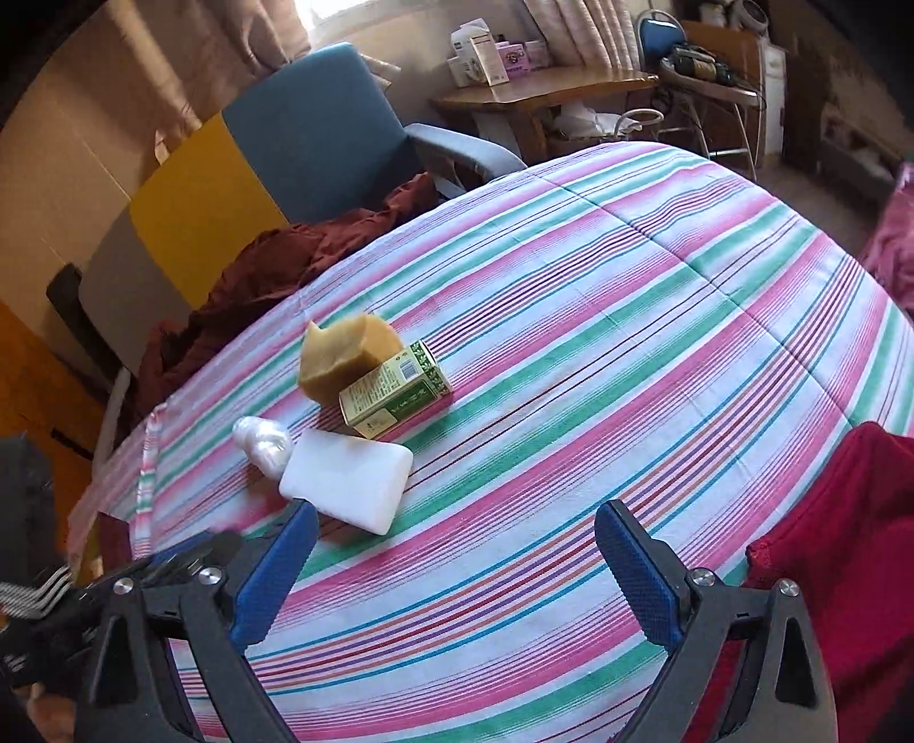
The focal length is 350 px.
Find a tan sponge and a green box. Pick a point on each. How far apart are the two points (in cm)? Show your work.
Tan sponge: pixel (348, 356), depth ≈ 23.2 cm
Green box: pixel (395, 394), depth ≈ 22.4 cm
Difference in the image plane ≈ 4.3 cm
Depth difference = 23.2 - 22.4 = 0.8 cm
Total distance = √(difference in the image plane² + depth difference²) = √(4.3² + 0.8²) = 4.4 cm
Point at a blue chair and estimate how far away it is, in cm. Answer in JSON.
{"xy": [320, 136], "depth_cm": 63.4}
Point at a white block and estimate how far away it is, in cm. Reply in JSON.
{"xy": [348, 486], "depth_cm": 21.3}
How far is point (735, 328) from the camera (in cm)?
18.9
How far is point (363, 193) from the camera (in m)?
0.757
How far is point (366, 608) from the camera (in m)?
0.183
